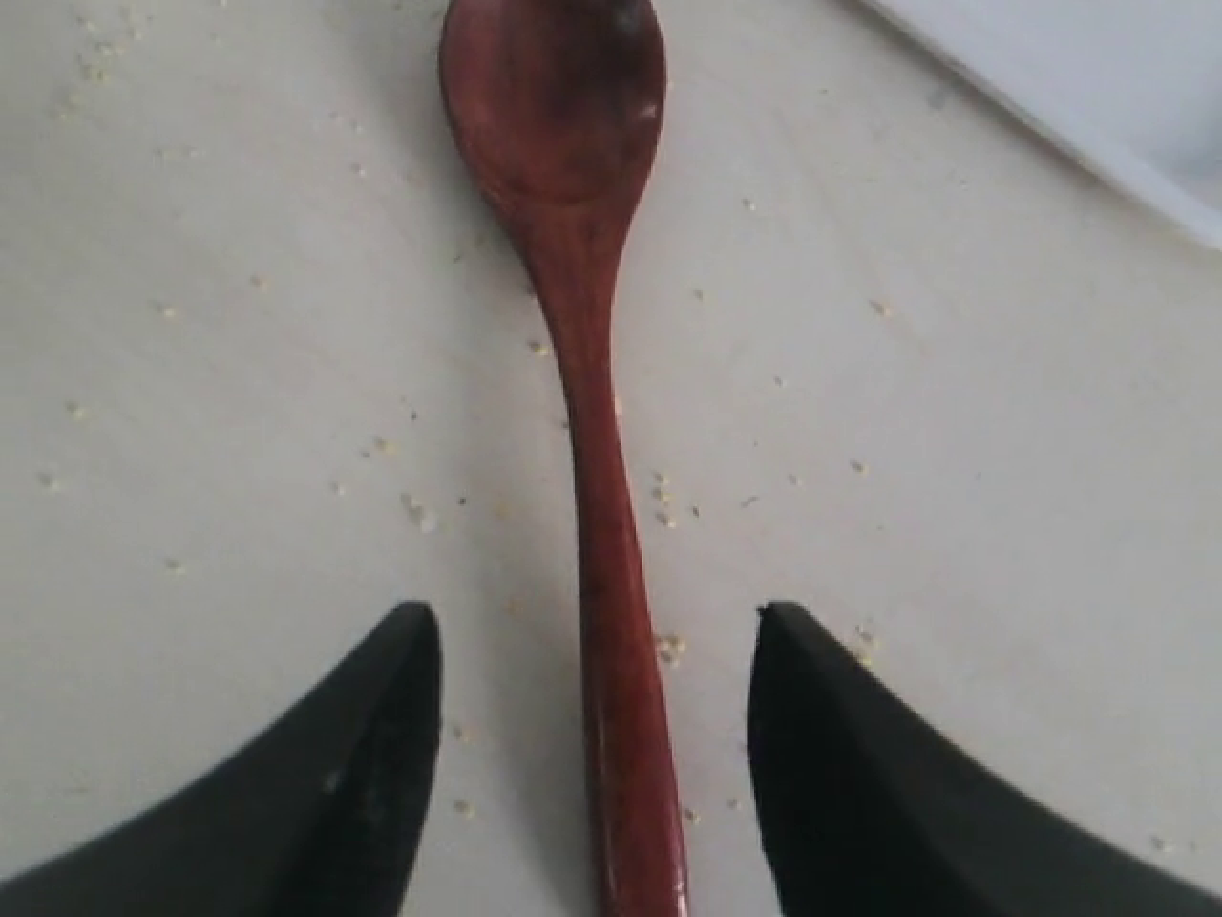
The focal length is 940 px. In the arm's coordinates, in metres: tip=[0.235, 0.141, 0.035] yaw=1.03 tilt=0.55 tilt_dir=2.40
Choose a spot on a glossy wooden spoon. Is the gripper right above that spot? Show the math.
Glossy wooden spoon: at (554, 85)
Going straight down, the gripper lands at: (567, 648)
Offset right in the image ≈ -0.006 m
Offset up in the image ≈ 0.099 m
Image right, in the arm's axes = (cos(yaw), sin(yaw)) = (cos(1.03), sin(1.03)) = (0.515, 0.857)
Image up, in the arm's axes = (-sin(yaw), cos(yaw)) = (-0.857, 0.515)
Move = offset right * image right + offset up * image up = -0.006 * (0.515, 0.857) + 0.099 * (-0.857, 0.515) = (-0.088, 0.046) m
Goal = tip + move = (0.235, 0.141) + (-0.088, 0.046) = (0.147, 0.187) m
Distance to move = sqrt((-0.088)^2 + 0.046^2) = 0.099 m
Lined up (within 0.02 m)? 0.099 >= 0.02, so no
